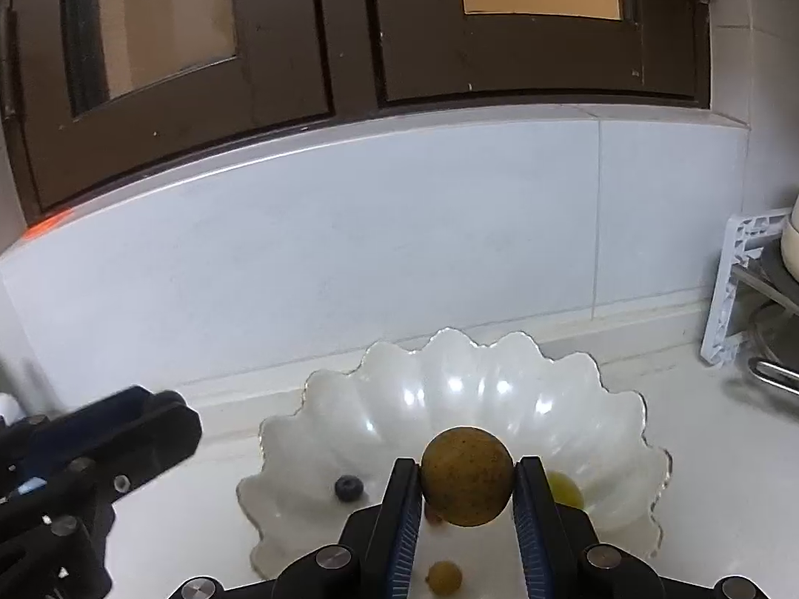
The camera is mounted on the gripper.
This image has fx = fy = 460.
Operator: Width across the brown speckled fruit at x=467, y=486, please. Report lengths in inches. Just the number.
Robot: 1.0
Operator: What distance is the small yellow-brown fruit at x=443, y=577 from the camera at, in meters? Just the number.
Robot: 0.257
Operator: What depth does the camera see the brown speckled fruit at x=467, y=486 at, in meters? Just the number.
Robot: 0.111
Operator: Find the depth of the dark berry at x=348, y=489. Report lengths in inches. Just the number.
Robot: 12.7
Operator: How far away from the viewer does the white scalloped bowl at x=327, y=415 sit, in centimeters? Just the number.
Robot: 35.9
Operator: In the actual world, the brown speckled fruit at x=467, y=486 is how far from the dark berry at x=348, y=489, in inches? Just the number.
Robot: 9.5
